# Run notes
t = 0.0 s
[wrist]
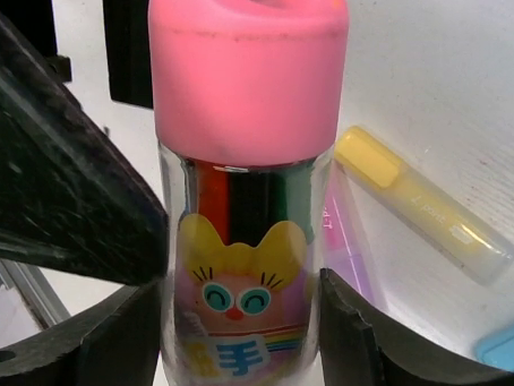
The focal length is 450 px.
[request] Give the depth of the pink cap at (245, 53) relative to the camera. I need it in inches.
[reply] 3.4 inches.
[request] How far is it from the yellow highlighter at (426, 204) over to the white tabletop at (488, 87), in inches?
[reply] 2.9 inches.
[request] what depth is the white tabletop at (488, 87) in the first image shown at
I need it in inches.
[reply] 9.6 inches.
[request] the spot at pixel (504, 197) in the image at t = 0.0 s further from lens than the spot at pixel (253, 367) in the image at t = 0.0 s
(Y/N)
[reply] Y.
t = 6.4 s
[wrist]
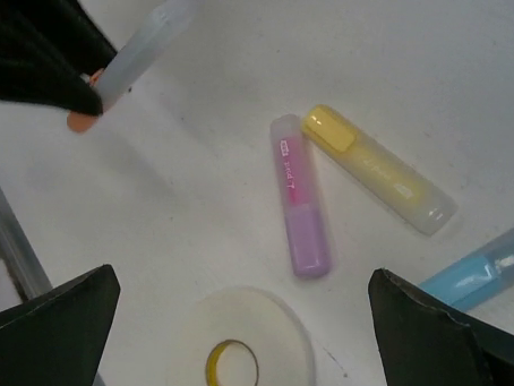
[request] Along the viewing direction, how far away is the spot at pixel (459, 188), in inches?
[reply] 9.9 inches.
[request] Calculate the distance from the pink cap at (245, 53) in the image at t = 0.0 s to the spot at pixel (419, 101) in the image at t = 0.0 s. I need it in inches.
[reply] 8.0 inches.
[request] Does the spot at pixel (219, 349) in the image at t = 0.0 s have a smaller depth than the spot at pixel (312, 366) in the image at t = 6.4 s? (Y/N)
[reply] Y.
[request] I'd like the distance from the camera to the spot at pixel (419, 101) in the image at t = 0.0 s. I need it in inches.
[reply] 10.3 inches.
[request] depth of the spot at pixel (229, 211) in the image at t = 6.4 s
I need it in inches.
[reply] 13.3 inches.
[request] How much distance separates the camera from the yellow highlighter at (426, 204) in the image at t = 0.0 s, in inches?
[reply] 9.4 inches.
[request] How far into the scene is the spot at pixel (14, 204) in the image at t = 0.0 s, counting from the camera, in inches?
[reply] 2.8 inches.
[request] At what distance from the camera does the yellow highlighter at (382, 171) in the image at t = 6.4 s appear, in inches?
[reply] 10.5 inches.
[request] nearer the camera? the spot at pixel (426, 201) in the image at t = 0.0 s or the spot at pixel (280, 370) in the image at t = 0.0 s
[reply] The spot at pixel (280, 370) in the image at t = 0.0 s.
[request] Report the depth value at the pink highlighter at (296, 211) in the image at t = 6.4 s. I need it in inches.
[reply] 11.3 inches.
